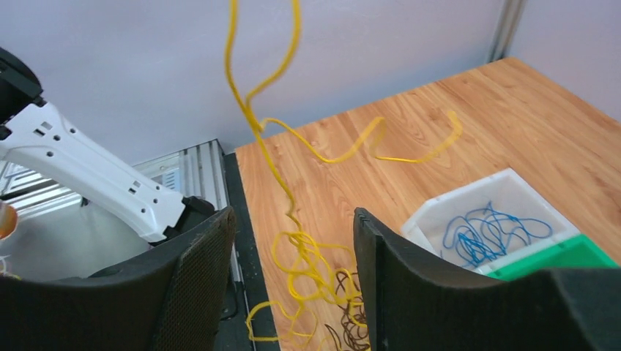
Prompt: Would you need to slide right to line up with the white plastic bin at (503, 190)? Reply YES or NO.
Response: YES

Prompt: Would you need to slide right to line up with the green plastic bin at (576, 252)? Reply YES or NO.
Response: YES

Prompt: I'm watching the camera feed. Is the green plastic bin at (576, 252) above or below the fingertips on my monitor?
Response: below

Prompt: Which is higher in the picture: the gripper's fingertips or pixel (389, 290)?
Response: the gripper's fingertips

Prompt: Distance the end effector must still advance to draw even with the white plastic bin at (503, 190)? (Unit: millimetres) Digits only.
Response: 206

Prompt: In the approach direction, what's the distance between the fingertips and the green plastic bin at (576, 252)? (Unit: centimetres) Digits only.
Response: 9.4

